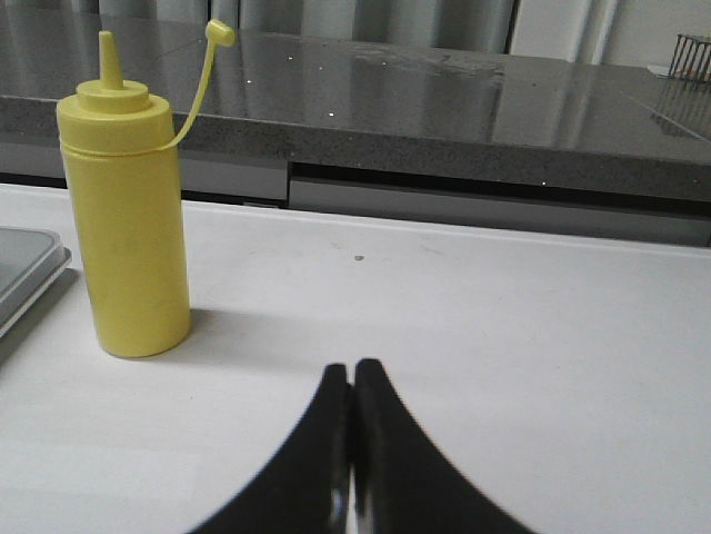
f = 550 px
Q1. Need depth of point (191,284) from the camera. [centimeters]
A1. The camera is 45 centimeters from point (191,284).

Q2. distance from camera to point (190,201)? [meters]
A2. The depth is 0.60 meters.

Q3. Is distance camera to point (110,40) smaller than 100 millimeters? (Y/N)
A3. N

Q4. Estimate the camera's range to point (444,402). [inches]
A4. Roughly 14 inches from the viewpoint.

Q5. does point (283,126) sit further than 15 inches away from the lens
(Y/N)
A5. Y

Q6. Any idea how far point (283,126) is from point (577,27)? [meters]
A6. ~0.74 meters

